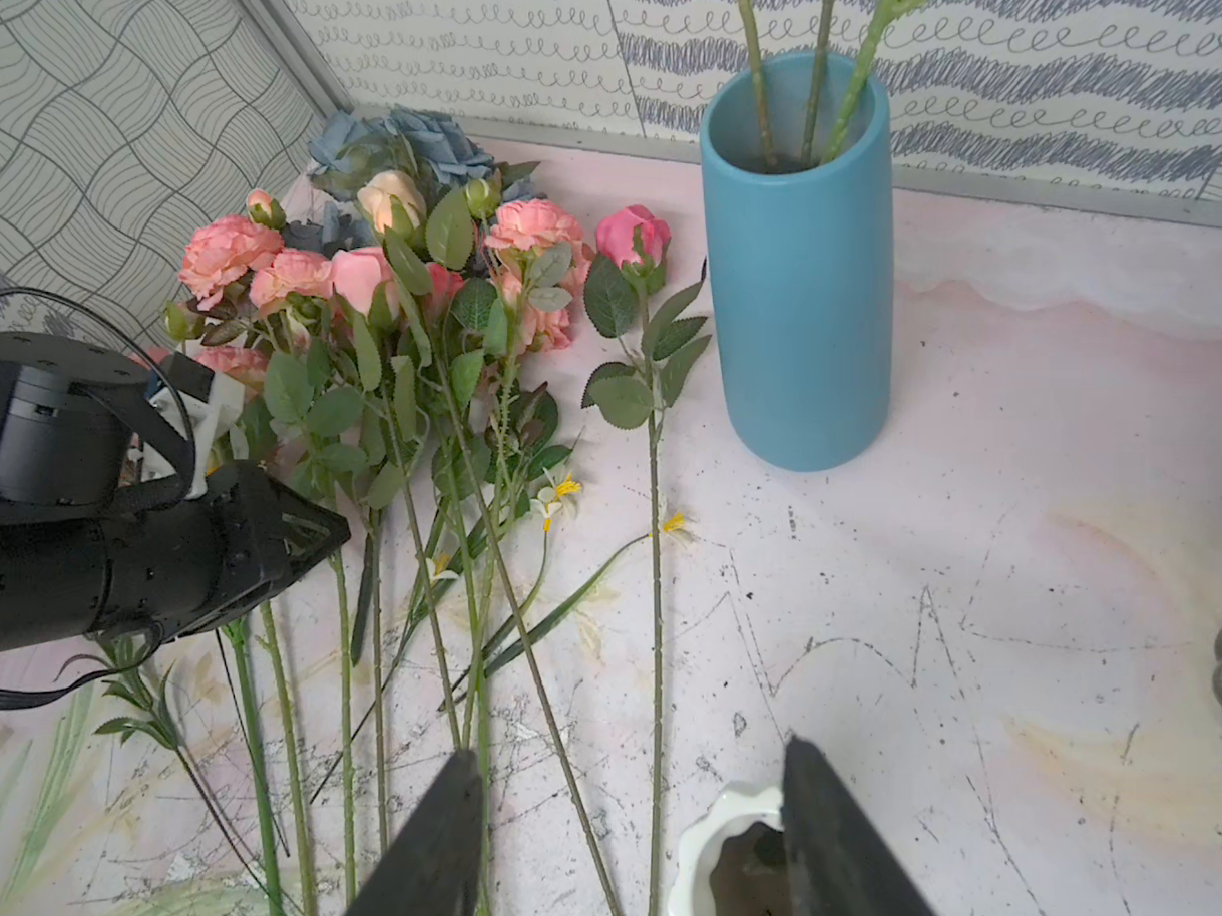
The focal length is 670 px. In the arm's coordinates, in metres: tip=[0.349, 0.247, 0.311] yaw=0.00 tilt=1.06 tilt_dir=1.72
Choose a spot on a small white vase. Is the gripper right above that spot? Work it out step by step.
Small white vase: at (748, 806)
Spot straight below the gripper: (724, 828)
Error right in the picture ≈ 0.007 m
Error up in the picture ≈ 0.005 m
Picture right, in the arm's axes = (cos(yaw), sin(yaw)) = (cos(0.00), sin(0.00)) = (1.000, 0.000)
Picture up, in the arm's axes = (-sin(yaw), cos(yaw)) = (0.000, 1.000)
Move = error right × picture right + error up × picture up = 0.007 × (1.000, 0.000) + 0.005 × (0.000, 1.000) = (0.007, 0.005) m
Goal = tip + move = (0.349, 0.247) + (0.007, 0.005) = (0.356, 0.252) m
Distance to move = √(0.007² + 0.005²) = 0.009 m
Lined up (within 0.02 m)? 0.009 < 0.02, so yes
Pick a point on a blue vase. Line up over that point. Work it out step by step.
Blue vase: at (795, 230)
Spot straight below the gripper: (724, 828)
Error right in the picture ≈ 0.043 m
Error up in the picture ≈ 0.182 m
Picture right, in the arm's axes = (cos(yaw), sin(yaw)) = (cos(0.00), sin(0.00)) = (1.000, 0.000)
Picture up, in the arm's axes = (-sin(yaw), cos(yaw)) = (0.000, 1.000)
Move = error right × picture right + error up × picture up = 0.043 × (1.000, 0.000) + 0.182 × (0.000, 1.000) = (0.043, 0.182) m
Goal = tip + move = (0.349, 0.247) + (0.043, 0.182) = (0.392, 0.429) m
Distance to move = √(0.043² + 0.182²) = 0.187 m
Lined up before the move (within 0.02 m)? 0.187 ≥ 0.02, so no
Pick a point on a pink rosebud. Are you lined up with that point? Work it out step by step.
Pink rosebud: at (628, 230)
Spot straight below the gripper: (724, 828)
Error right in the picture ≈ -0.058 m
Error up in the picture ≈ 0.348 m
Picture right, in the arm's axes = (cos(yaw), sin(yaw)) = (cos(0.00), sin(0.00)) = (1.000, 0.000)
Picture up, in the arm's axes = (-sin(yaw), cos(yaw)) = (0.000, 1.000)
Move = error right × picture right + error up × picture up = -0.058 × (1.000, 0.000) + 0.348 × (0.000, 1.000) = (-0.058, 0.348) m
Goal = tip + move = (0.349, 0.247) + (-0.058, 0.348) = (0.291, 0.595) m
Distance to move = √((-0.058)² + 0.348²) = 0.353 m
Lined up (within 0.02 m)? 0.353 ≥ 0.02, so no
